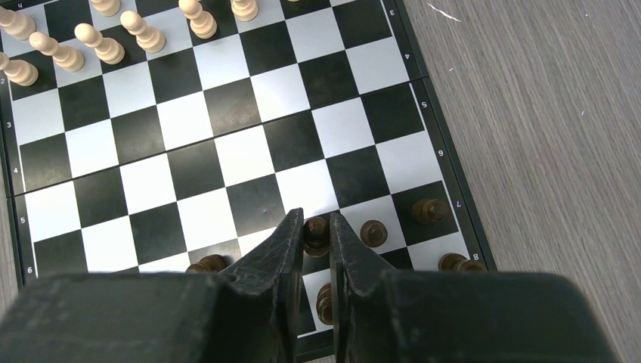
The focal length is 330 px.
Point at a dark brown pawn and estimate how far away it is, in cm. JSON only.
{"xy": [373, 230], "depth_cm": 18.6}
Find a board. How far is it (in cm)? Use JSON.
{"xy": [274, 117], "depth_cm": 20.4}
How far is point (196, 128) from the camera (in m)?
0.206
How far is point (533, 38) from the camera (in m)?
0.220
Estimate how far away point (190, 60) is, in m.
0.213
